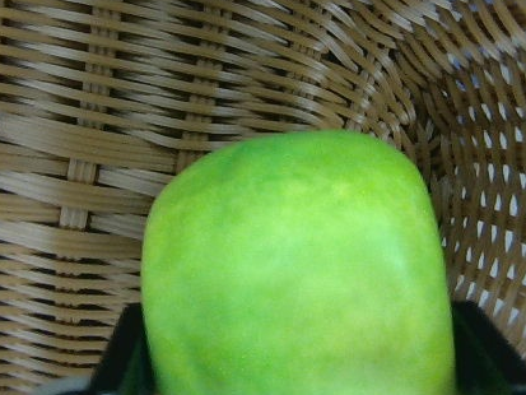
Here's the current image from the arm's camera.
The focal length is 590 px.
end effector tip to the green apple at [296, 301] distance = 3.5 centimeters
